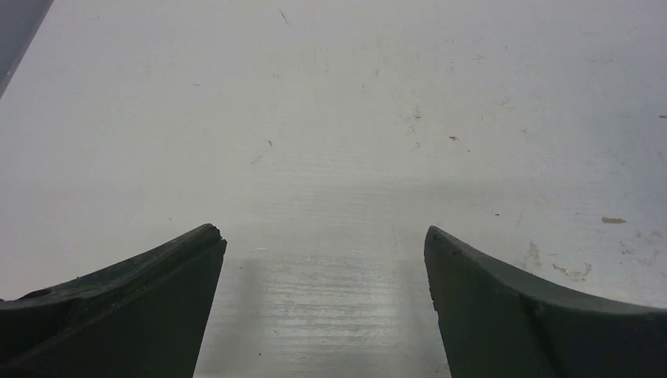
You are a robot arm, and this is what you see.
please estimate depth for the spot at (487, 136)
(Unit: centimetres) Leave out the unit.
21.4
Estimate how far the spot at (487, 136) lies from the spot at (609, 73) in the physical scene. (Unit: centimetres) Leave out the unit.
10.8
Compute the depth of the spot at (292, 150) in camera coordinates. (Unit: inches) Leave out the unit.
8.4
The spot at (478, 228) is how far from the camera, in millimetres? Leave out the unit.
188
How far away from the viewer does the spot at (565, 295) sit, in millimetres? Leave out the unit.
77
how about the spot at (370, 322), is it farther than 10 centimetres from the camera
Yes.
